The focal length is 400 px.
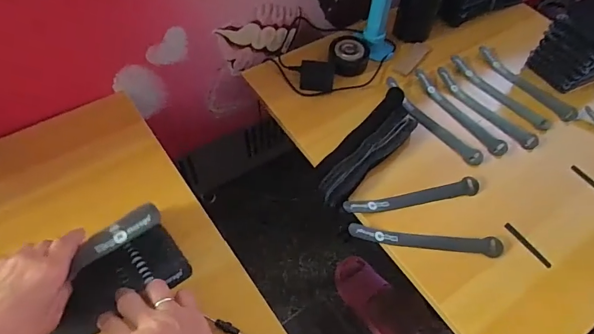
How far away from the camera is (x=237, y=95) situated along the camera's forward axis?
0.753 metres

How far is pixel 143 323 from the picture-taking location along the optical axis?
352 millimetres

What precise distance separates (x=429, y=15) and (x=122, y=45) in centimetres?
49.7

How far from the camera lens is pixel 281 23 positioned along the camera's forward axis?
26.86 inches

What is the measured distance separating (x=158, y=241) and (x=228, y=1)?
36.3 centimetres

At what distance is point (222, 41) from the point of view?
64.6 cm

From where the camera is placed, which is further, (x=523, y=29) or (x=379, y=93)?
(x=523, y=29)

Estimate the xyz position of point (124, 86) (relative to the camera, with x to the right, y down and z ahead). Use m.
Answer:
(-0.255, -0.117, 0.604)

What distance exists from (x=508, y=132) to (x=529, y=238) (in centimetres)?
18.5

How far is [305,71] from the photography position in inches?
25.92

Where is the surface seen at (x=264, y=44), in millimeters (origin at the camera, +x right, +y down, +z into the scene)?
(-56, -207, 693)

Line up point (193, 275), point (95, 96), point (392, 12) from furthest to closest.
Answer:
point (392, 12) > point (95, 96) > point (193, 275)

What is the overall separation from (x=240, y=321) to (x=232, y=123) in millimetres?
481

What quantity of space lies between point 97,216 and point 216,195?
2.063 feet

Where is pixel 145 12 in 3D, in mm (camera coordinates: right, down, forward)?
(-199, -203, 544)

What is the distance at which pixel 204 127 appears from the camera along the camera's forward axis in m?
0.793

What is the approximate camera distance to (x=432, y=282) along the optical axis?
18.64 inches

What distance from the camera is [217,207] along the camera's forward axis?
113.4cm

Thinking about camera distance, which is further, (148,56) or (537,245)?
(148,56)

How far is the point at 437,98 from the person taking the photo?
26.25 inches

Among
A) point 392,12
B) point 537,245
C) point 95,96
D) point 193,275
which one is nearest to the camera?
point 193,275

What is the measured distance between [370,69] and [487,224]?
324mm

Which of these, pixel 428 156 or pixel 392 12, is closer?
pixel 428 156
